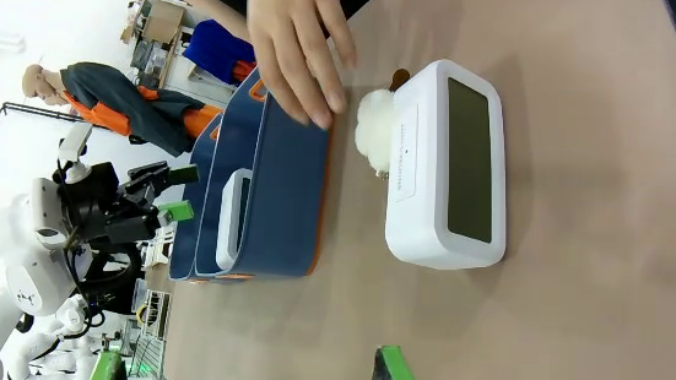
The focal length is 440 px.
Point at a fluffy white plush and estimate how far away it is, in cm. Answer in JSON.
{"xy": [377, 119], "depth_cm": 38.1}
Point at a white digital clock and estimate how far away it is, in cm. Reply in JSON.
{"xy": [445, 190], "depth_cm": 25.1}
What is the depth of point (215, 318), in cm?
84.4
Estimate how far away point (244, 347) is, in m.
0.67
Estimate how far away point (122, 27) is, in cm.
380.3
